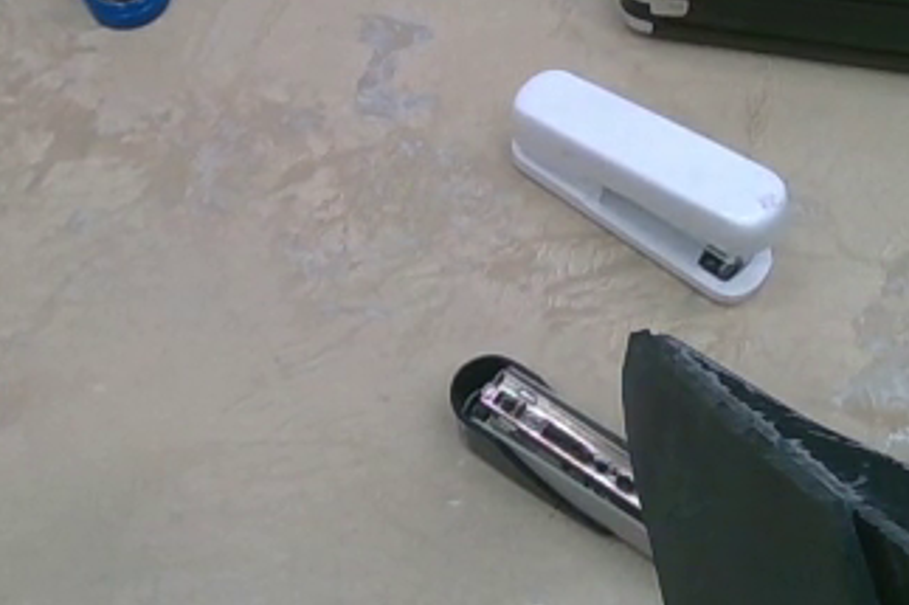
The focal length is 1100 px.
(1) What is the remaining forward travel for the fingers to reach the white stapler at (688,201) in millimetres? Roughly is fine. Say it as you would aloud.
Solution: One hundred fifty-two millimetres.
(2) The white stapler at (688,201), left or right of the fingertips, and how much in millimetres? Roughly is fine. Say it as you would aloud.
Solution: One hundred sixteen millimetres right.
